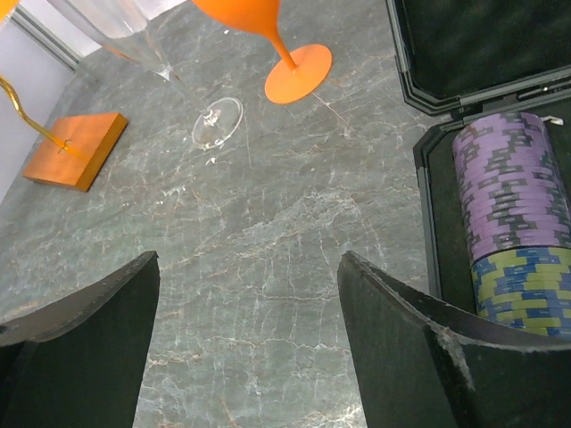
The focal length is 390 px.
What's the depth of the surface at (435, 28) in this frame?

8.7 inches

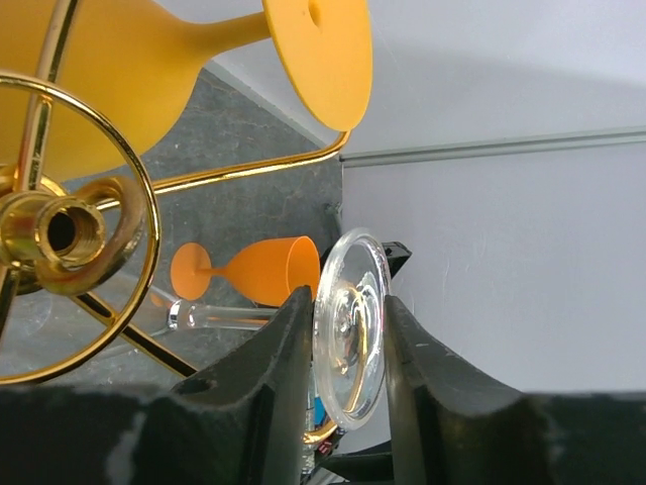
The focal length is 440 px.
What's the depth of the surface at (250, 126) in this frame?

27.8 inches

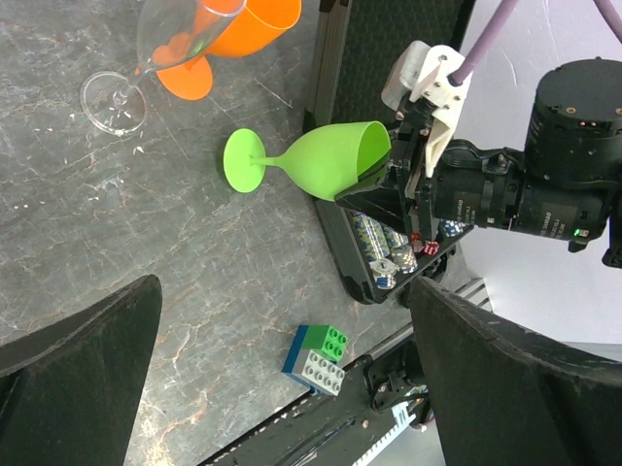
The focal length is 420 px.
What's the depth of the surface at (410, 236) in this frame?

14.1 inches

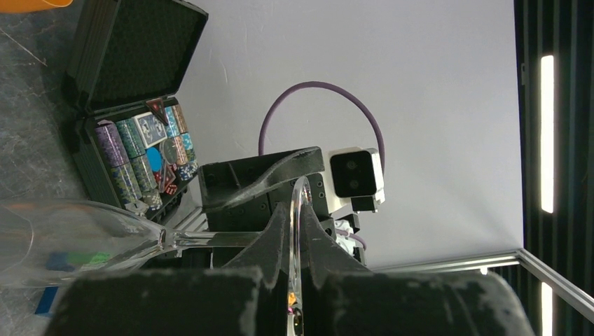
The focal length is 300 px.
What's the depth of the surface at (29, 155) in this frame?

16.3 inches

